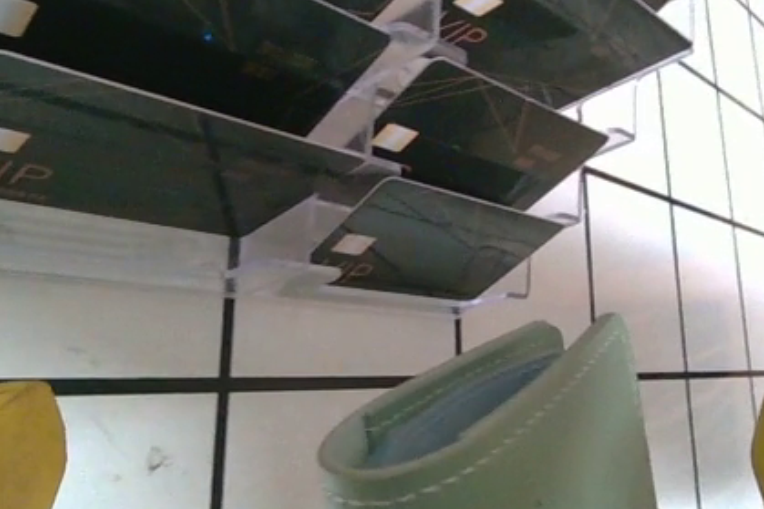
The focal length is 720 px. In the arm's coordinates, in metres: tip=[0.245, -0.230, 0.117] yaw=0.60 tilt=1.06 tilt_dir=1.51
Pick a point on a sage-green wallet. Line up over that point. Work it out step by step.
Sage-green wallet: pixel (496, 473)
Where the gripper would land: (55, 401)
Gap right in the image ≈ 0.017 m
Gap up in the image ≈ -0.008 m
Image right, in the arm's axes = (cos(yaw), sin(yaw)) = (cos(0.60), sin(0.60)) = (0.825, 0.565)
Image up, in the arm's axes = (-sin(yaw), cos(yaw)) = (-0.565, 0.825)
Move = gap right · image right + gap up · image up = 0.017 · (0.825, 0.565) + (-0.008) · (-0.565, 0.825) = (0.019, 0.003) m
Goal = tip + move = (0.245, -0.230) + (0.019, 0.003) = (0.264, -0.227) m
Distance to move = √(0.019² + 0.003²) = 0.019 m
Lined up to begin with (within 0.02 m)? 0.019 < 0.02, so yes
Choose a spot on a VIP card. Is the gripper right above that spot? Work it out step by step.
VIP card: pixel (33, 134)
Where the gripper would land: (55, 401)
Gap right in the image ≈ -0.025 m
Gap up in the image ≈ 0.050 m
Image right, in the arm's axes = (cos(yaw), sin(yaw)) = (cos(0.60), sin(0.60)) = (0.825, 0.565)
Image up, in the arm's axes = (-sin(yaw), cos(yaw)) = (-0.565, 0.825)
Move = gap right · image right + gap up · image up = -0.025 · (0.825, 0.565) + 0.050 · (-0.565, 0.825) = (-0.049, 0.027) m
Goal = tip + move = (0.245, -0.230) + (-0.049, 0.027) = (0.196, -0.203) m
Distance to move = √((-0.049)² + 0.027²) = 0.056 m
Lined up (within 0.02 m)? 0.056 ≥ 0.02, so no
